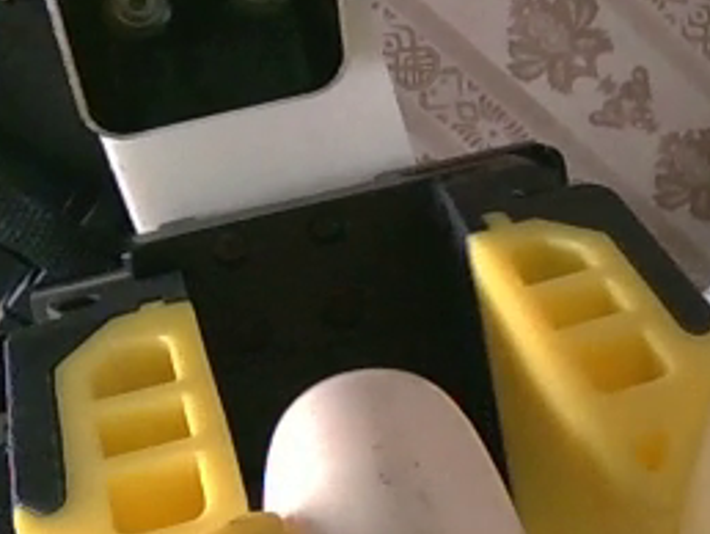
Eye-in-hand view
Does point (458, 81) lie farther from the camera than point (4, 199)? Answer: yes
Is point (166, 328) less than 400 millimetres away from where the picture was taken? Answer: yes
how far away is point (645, 127) from the camera in this shot Answer: around 683 millimetres
Range to point (350, 166)? Answer: around 189 millimetres
How far are point (4, 199) and point (81, 505) from each other? Answer: around 156 millimetres
Between point (81, 505) and point (243, 210), which is at greater depth? Answer: point (243, 210)
